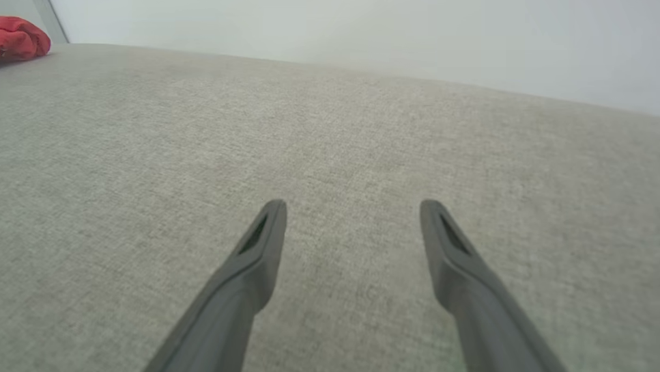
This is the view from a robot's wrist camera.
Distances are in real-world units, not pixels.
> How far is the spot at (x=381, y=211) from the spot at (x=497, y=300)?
7cm.
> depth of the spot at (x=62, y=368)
9cm.
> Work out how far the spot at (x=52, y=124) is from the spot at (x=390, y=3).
40cm.
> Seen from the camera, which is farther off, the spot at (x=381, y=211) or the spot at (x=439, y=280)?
The spot at (x=381, y=211).
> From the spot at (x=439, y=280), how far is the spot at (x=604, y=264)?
8cm.
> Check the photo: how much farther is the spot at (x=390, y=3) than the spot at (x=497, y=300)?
38cm.
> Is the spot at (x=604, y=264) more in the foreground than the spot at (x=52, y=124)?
Yes.
